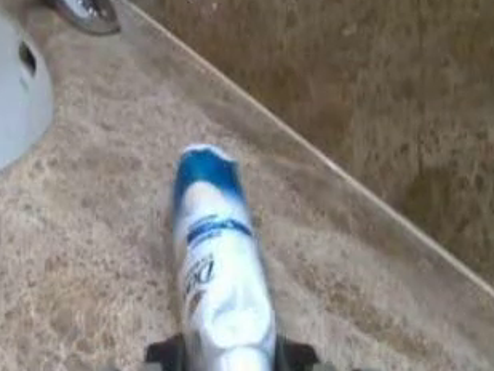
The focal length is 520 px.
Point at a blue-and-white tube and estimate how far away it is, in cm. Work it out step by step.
Pixel: (218, 279)
Opposite edges: (178, 287), (265, 278)
Apparent size = √((265 − 178)² + (287 − 278)²) = 87 px
Real size ≈ 3.7 cm
Depth = focal length × real size / apparent size = 520 × 3.7 / 87 = 22.1 cm
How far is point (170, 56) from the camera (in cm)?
47.7
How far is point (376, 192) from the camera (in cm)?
34.7
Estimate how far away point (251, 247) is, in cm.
23.3
